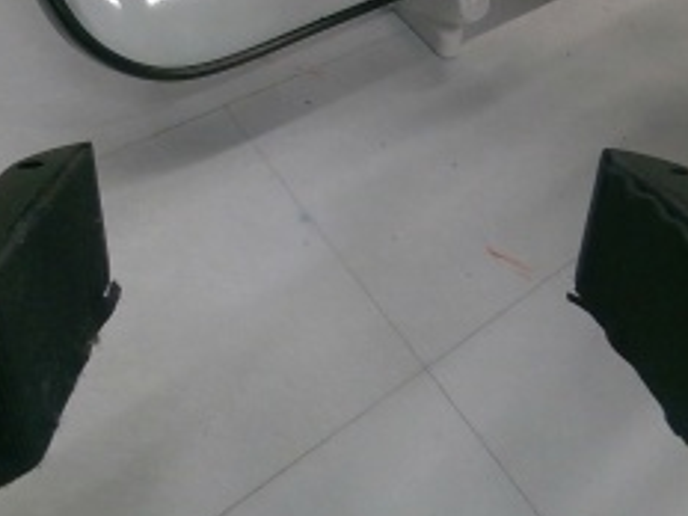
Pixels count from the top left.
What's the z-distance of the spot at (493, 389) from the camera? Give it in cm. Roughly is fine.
16 cm
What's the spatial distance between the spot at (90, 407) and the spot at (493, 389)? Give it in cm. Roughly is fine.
10 cm
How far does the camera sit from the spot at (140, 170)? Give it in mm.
168 mm
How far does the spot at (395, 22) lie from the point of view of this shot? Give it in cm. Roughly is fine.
22 cm
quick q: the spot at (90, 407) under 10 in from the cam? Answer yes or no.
yes
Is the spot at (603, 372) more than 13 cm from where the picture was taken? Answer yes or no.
yes
